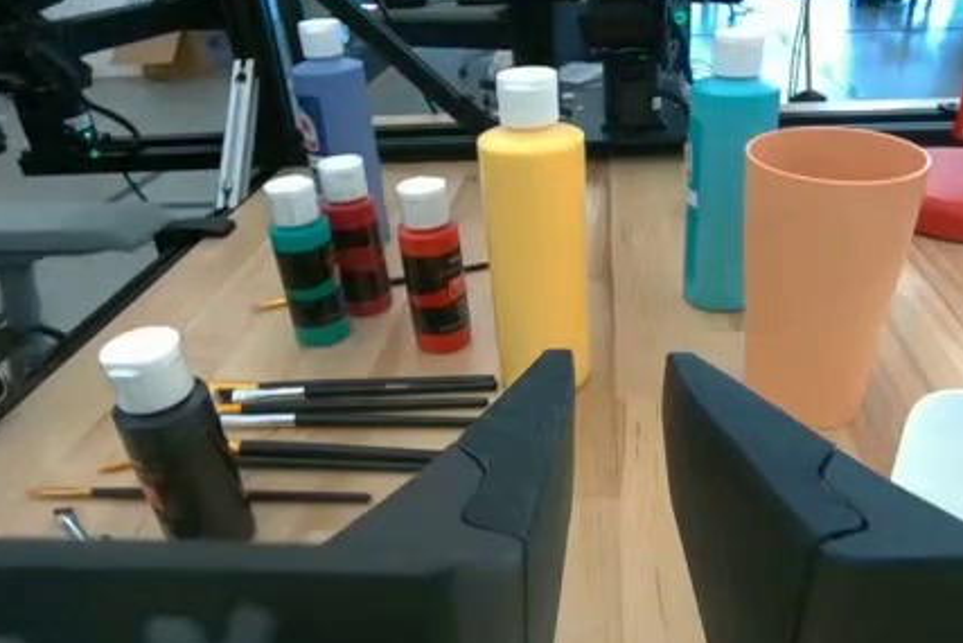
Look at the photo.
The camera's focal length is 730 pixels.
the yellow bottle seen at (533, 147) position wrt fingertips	left: 0.023 m, up: 0.008 m and forward: 0.229 m
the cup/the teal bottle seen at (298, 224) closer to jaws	the cup
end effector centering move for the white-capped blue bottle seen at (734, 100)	right: 0.081 m and up: 0.022 m
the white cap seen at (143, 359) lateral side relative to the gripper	left
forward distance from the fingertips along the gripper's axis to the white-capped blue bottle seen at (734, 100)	0.308 m
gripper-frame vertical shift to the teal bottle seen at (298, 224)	down: 0.044 m
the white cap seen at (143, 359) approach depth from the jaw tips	0.137 m
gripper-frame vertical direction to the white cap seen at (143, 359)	down
